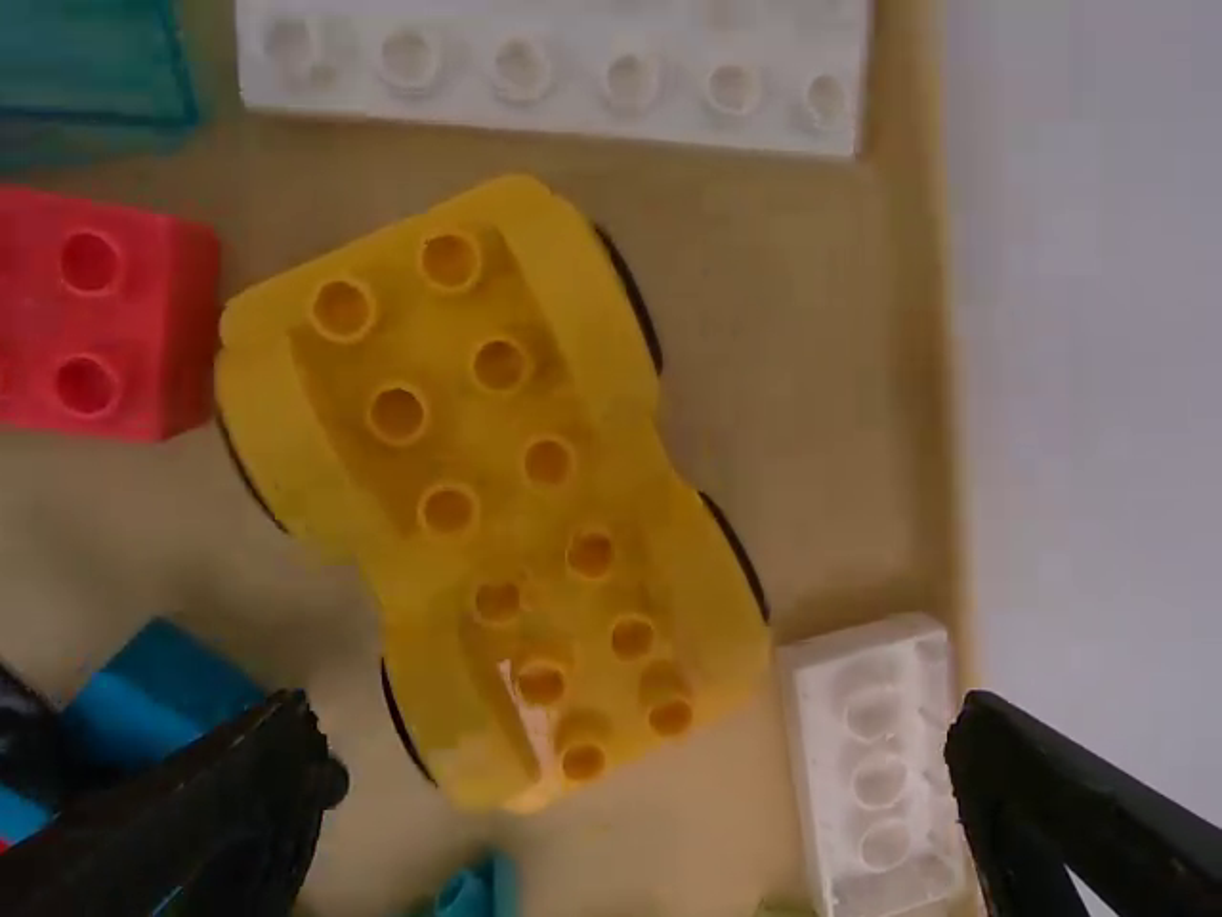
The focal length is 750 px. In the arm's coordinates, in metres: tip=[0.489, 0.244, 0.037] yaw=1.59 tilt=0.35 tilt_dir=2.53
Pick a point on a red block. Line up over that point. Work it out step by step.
Red block: pixel (117, 318)
Spot straight below the gripper: (594, 646)
Error right in the picture ≈ -0.065 m
Error up in the picture ≈ 0.053 m
Picture right, in the arm's axes = (cos(yaw), sin(yaw)) = (cos(1.59), sin(1.59)) = (-0.019, 1.000)
Picture up, in the arm's axes = (-sin(yaw), cos(yaw)) = (-1.000, -0.019)
Move = error right × picture right + error up × picture up = -0.065 × (-0.019, 1.000) + 0.053 × (-1.000, -0.019) = (-0.052, -0.066) m
Goal = tip + move = (0.489, 0.244) + (-0.052, -0.066) = (0.437, 0.178) m
Distance to move = √((-0.052)² + (-0.066)²) = 0.084 m
Lined up before the move (within 0.02 m)? 0.084 ≥ 0.02, so no
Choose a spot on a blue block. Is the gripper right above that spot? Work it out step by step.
Blue block: pixel (161, 705)
Spot straight below the gripper: (594, 646)
Error right in the picture ≈ -0.068 m
Error up in the picture ≈ -0.006 m
Picture right, in the arm's axes = (cos(yaw), sin(yaw)) = (cos(1.59), sin(1.59)) = (-0.019, 1.000)
Picture up, in the arm's axes = (-sin(yaw), cos(yaw)) = (-1.000, -0.019)
Move = error right × picture right + error up × picture up = -0.068 × (-0.019, 1.000) + (-0.006) × (-1.000, -0.019) = (0.007, -0.068) m
Goal = tip + move = (0.489, 0.244) + (0.007, -0.068) = (0.496, 0.176) m
Distance to move = √(0.007² + (-0.068)²) = 0.068 m
Lined up (within 0.02 m)? 0.068 ≥ 0.02, so no
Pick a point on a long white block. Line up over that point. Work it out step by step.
Long white block: pixel (554, 67)
Spot straight below the gripper: (594, 646)
Error right in the picture ≈ -0.003 m
Error up in the picture ≈ 0.091 m
Picture right, in the arm's axes = (cos(yaw), sin(yaw)) = (cos(1.59), sin(1.59)) = (-0.019, 1.000)
Picture up, in the arm's axes = (-sin(yaw), cos(yaw)) = (-1.000, -0.019)
Move = error right × picture right + error up × picture up = -0.003 × (-0.019, 1.000) + 0.091 × (-1.000, -0.019) = (-0.091, -0.005) m
Goal = tip + move = (0.489, 0.244) + (-0.091, -0.005) = (0.398, 0.239) m
Distance to move = √((-0.091)² + (-0.005)²) = 0.091 m
Lined up before the move (within 0.02 m)? 0.091 ≥ 0.02, so no
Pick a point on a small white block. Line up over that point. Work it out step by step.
Small white block: pixel (877, 763)
Spot straight below the gripper: (594, 646)
Error right in the picture ≈ 0.060 m
Error up in the picture ≈ -0.037 m
Picture right, in the arm's axes = (cos(yaw), sin(yaw)) = (cos(1.59), sin(1.59)) = (-0.019, 1.000)
Picture up, in the arm's axes = (-sin(yaw), cos(yaw)) = (-1.000, -0.019)
Move = error right × picture right + error up × picture up = 0.060 × (-0.019, 1.000) + (-0.037) × (-1.000, -0.019) = (0.036, 0.061) m
Goal = tip + move = (0.489, 0.244) + (0.036, 0.061) = (0.525, 0.305) m
Distance to move = √(0.036² + 0.061²) = 0.071 m
Lined up before the move (within 0.02 m)? 0.071 ≥ 0.02, so no
